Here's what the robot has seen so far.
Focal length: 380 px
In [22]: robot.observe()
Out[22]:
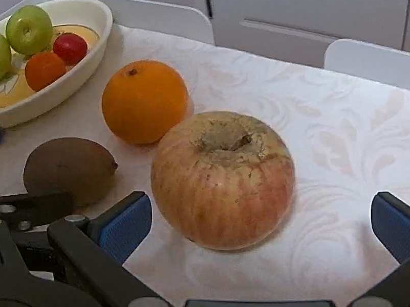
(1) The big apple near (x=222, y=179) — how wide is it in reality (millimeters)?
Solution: Probably around 69 mm.
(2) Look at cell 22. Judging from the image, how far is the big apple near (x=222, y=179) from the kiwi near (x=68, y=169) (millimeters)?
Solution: That's roughly 108 mm.
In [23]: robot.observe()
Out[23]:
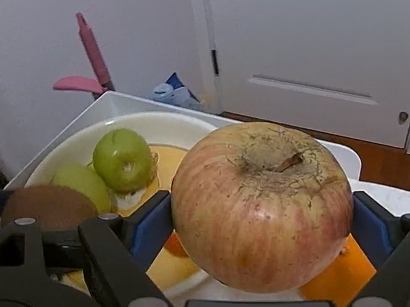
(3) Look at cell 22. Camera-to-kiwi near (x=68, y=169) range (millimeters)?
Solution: Maybe 206 mm.
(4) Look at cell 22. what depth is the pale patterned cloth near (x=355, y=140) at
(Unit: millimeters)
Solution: 249 mm from the camera.
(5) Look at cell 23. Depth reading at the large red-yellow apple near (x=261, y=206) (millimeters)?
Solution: Roughly 110 mm.
